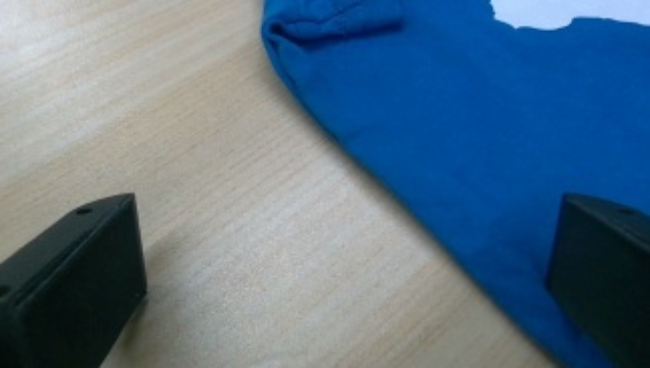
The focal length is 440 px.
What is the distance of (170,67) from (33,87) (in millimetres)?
39

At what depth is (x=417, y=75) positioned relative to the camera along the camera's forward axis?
12.6 cm

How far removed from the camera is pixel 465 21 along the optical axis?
136mm

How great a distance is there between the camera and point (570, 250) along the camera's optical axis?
0.268 ft

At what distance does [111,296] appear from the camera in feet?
0.240

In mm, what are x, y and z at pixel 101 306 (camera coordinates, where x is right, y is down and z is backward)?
(-37, 20, -70)

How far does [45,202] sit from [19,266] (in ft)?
0.175

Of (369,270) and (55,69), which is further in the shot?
(55,69)

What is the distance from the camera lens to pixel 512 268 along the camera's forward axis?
0.101 metres

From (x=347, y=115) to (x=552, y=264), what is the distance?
0.060 m

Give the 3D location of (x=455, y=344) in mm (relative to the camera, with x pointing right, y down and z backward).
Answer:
(28, 34, -94)

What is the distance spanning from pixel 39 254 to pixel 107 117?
0.211 ft

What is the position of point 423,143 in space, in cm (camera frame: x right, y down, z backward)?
(2.6, -1.1, -11.5)

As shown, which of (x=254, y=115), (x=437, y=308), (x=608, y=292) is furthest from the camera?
(x=254, y=115)

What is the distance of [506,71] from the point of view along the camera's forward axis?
5.02 inches

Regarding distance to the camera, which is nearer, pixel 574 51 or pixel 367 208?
pixel 367 208

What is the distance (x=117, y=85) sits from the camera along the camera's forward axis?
12.2cm

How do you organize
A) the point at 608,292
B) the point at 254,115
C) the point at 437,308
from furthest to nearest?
the point at 254,115 > the point at 437,308 > the point at 608,292

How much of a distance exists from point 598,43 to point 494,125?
0.049m

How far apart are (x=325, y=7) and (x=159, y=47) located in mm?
51

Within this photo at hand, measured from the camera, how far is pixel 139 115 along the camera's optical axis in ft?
0.387

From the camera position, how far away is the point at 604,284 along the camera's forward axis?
0.245ft

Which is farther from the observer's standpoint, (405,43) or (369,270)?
(405,43)
